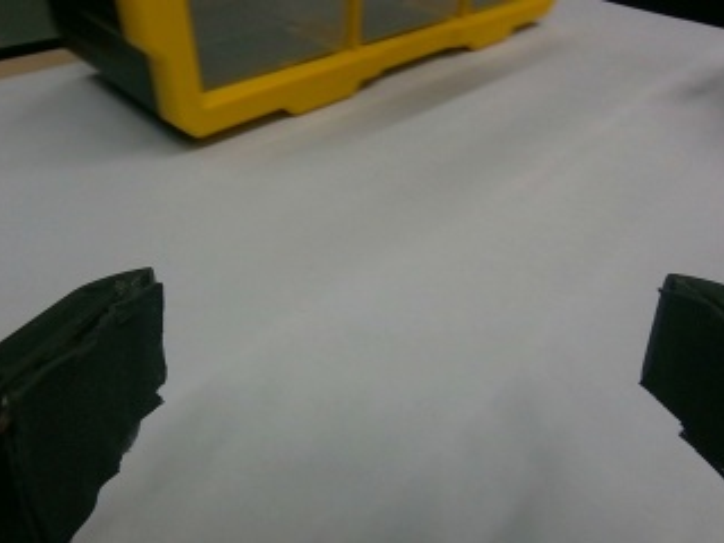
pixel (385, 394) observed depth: 6.4in
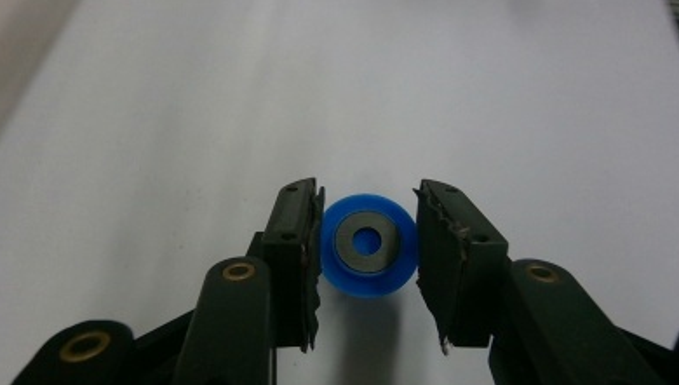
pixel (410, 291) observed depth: 4.9in
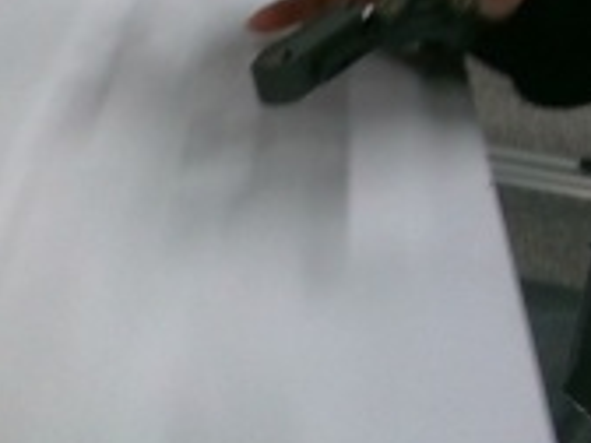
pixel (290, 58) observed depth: 9.9in
